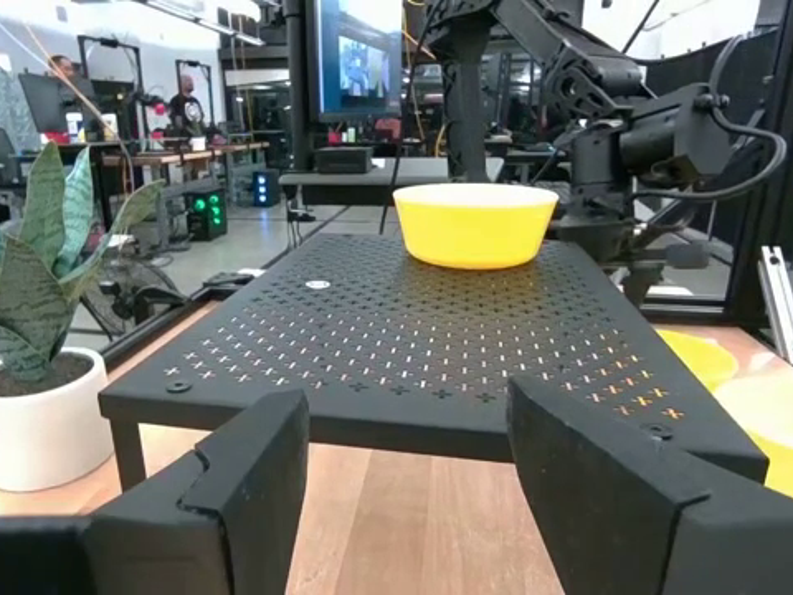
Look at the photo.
Query: If I flick the plant pot seen at (42, 432) sideways toward whichever left-or-right border of the image is closest, does it go right or left?
1) left 2) right
Result: 1
Query: Moving the plant pot seen at (42, 432) the least distance sideways to touch a side border, which border, right or left, would it touch?
1) left 2) right
Result: 1
